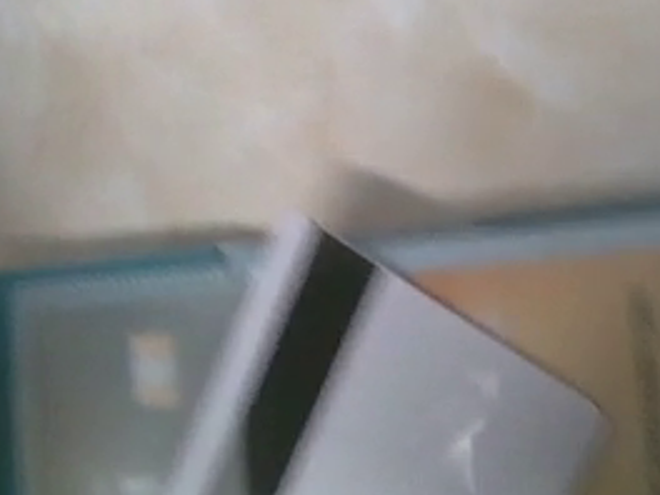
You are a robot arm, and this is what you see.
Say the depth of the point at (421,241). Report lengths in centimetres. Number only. 14.4
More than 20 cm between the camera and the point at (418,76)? No
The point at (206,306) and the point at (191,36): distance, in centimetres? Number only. 4.6
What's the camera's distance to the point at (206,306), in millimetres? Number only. 162
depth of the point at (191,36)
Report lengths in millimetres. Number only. 167
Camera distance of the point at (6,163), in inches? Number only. 7.5
